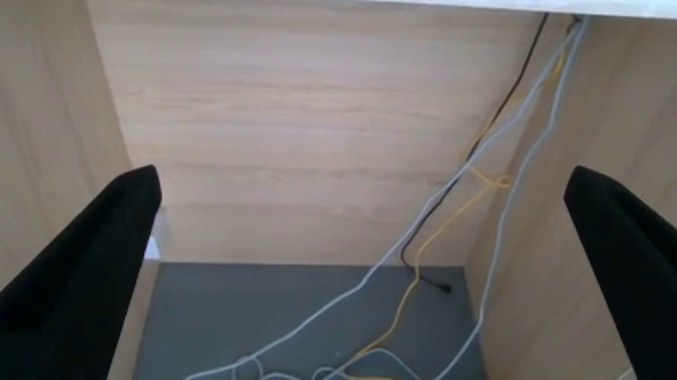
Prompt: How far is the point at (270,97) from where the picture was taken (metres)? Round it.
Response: 0.90

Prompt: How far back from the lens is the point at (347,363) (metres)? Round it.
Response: 1.10

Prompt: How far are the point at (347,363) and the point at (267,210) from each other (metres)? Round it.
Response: 0.36

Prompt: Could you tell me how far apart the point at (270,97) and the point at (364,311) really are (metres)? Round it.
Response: 0.54

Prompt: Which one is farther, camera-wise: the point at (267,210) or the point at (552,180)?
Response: point at (267,210)

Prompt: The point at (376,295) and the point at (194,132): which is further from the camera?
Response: point at (376,295)

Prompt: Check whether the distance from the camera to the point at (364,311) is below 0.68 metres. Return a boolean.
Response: False

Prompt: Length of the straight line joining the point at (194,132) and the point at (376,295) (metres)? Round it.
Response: 0.55

